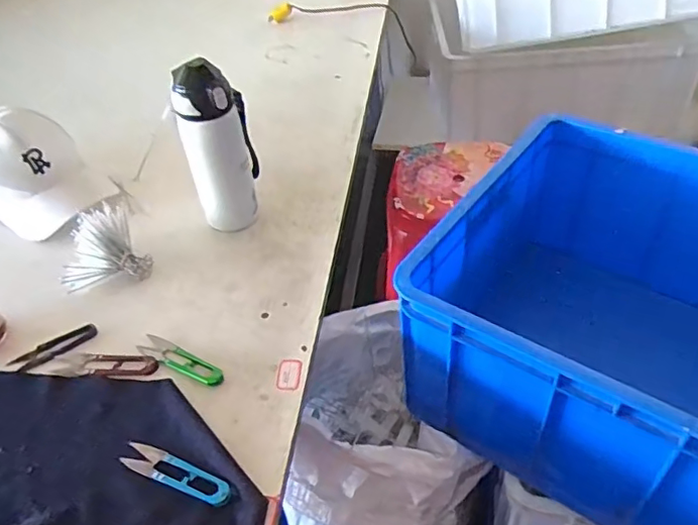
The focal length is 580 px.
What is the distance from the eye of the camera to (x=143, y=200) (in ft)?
2.797

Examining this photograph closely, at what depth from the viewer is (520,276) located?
2.862ft

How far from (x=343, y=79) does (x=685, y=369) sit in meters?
0.721

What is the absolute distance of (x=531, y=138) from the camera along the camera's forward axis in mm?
786

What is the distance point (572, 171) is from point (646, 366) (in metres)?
0.299

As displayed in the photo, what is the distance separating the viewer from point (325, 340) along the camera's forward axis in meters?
0.840

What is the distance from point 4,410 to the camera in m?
0.617

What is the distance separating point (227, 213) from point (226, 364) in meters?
0.220

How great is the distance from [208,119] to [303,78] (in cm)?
44.4

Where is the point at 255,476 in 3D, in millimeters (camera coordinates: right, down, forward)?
(-85, 195, 531)

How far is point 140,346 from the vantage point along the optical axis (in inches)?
26.26

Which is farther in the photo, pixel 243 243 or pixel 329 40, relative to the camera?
pixel 329 40

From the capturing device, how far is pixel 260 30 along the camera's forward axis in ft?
4.063

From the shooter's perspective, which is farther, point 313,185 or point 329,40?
point 329,40

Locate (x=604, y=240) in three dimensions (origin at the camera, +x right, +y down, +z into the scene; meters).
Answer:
(0.363, -0.031, 0.825)

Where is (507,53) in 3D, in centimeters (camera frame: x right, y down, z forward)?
(35.4, -46.6, 129.5)

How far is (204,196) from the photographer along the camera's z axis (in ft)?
2.459

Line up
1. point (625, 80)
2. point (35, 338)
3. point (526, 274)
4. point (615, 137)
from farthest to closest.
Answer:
point (625, 80) → point (526, 274) → point (615, 137) → point (35, 338)

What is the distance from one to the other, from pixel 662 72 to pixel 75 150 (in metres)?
1.221

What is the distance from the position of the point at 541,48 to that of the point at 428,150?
351 millimetres

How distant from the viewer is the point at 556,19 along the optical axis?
1240 millimetres

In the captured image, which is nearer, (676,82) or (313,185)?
(313,185)

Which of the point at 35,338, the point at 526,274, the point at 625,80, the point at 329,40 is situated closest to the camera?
the point at 35,338
